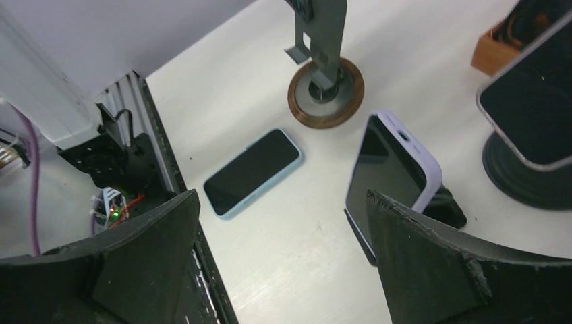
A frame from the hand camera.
- If air were blown at the phone stand @ (444,210) from the photo's middle outward, which way would the phone stand @ (444,210) be pushed, left or right?
(a) right
(b) left
- a
- The black stand @ (541,189) sits toward which compass direction, east or west, if this photo was taken with the camera level and looking south?
(a) west
(b) east
- a
